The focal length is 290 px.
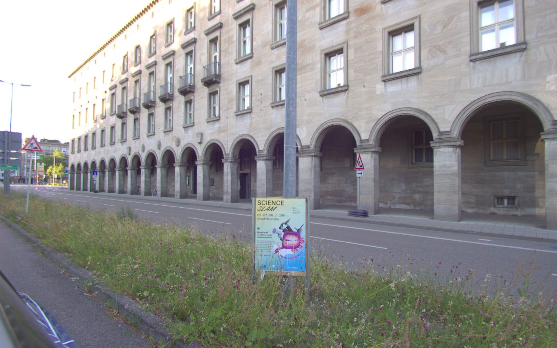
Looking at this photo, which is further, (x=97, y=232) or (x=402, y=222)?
(x=402, y=222)

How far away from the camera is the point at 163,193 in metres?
29.2

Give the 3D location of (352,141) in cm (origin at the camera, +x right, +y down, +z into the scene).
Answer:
(511, -198, 1889)

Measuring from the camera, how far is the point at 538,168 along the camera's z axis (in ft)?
42.4

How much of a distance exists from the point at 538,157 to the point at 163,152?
27638 mm

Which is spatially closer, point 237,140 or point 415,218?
point 415,218

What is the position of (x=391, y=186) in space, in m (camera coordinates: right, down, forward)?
(6.96, 0.75, 17.18)

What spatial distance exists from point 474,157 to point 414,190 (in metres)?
3.27

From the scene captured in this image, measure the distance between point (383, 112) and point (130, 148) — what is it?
2979cm

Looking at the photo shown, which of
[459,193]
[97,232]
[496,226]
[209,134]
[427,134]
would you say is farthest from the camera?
[209,134]

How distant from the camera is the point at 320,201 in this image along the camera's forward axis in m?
17.1

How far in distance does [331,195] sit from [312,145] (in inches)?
183

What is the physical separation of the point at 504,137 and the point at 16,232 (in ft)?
63.4

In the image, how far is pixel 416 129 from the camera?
16.6 meters

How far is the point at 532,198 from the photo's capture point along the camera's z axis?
42.7ft

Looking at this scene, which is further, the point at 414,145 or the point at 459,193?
the point at 414,145

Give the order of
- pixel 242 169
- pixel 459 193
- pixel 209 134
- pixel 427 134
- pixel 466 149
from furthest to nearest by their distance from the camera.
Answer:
pixel 242 169, pixel 209 134, pixel 427 134, pixel 466 149, pixel 459 193

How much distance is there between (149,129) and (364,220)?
2620cm

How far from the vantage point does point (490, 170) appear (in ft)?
46.0

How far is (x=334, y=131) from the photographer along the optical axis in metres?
19.8

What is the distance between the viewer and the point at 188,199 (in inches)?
1062

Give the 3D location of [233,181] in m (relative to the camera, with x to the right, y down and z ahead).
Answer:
(-3.04, 0.63, 21.90)

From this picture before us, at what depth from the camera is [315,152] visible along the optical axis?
54.9 feet
